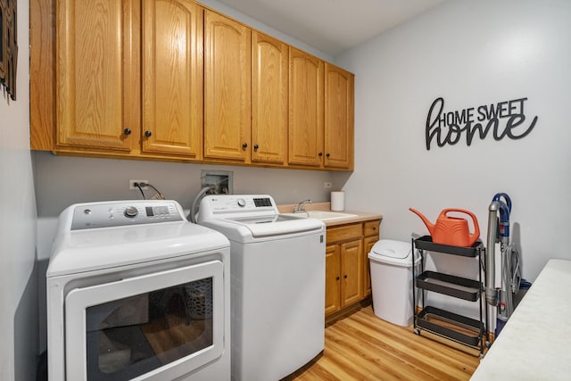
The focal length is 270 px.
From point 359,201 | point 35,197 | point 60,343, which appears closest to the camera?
point 60,343

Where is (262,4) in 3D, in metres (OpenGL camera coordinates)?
(-0.19, 1.56, -2.26)

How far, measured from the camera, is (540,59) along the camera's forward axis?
1.83m

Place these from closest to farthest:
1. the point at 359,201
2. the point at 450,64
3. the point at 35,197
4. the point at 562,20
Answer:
the point at 35,197, the point at 562,20, the point at 450,64, the point at 359,201

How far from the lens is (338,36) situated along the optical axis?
2732 mm

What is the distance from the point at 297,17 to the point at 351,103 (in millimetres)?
1000

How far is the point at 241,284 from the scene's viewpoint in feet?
4.72

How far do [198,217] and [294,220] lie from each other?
72 centimetres

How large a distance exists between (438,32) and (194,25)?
2009 mm

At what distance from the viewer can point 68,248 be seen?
102 cm

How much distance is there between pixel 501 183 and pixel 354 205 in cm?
132

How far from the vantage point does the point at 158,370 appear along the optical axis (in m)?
1.14

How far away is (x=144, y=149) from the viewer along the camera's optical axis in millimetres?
1626

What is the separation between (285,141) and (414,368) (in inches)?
73.7

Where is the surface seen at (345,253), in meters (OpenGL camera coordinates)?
(0.53, -0.55, -2.35)

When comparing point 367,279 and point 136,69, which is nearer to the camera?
point 136,69

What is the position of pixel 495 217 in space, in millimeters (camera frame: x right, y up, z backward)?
(1289, -164, -1650)

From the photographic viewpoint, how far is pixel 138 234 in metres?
1.31

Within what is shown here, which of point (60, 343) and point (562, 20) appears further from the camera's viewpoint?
point (562, 20)

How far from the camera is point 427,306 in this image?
2326mm

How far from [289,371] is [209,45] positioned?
85.7 inches

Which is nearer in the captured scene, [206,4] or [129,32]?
[129,32]

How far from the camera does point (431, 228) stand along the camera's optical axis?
213 cm
